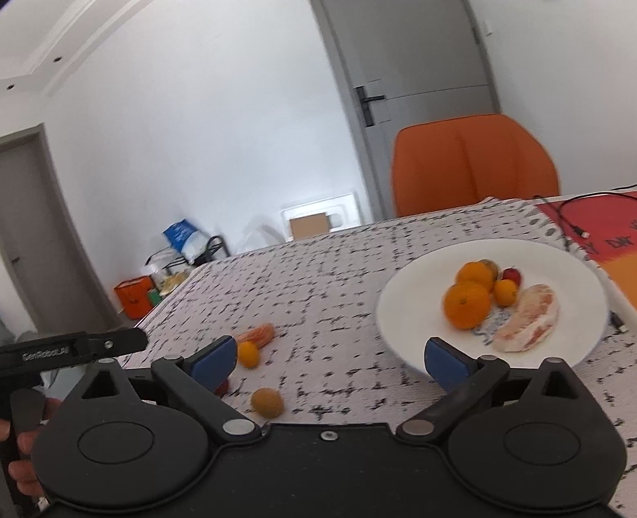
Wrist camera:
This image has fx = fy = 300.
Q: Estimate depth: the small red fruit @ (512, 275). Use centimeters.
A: 24.9 centimeters from the camera.
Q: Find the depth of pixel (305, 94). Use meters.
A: It's 1.547 meters away.
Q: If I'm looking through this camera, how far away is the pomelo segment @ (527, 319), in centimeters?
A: It's about 19.8 centimeters away.
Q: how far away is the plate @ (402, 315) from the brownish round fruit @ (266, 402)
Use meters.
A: Around 0.137 meters.
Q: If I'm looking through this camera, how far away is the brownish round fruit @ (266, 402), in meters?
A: Approximately 0.219 meters.
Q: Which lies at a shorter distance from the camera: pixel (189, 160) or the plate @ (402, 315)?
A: The plate @ (402, 315) is nearer the lens.
